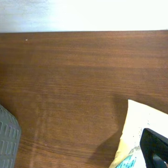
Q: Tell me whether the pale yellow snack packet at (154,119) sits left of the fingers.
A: No.
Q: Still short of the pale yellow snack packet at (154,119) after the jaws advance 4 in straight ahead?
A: Yes.
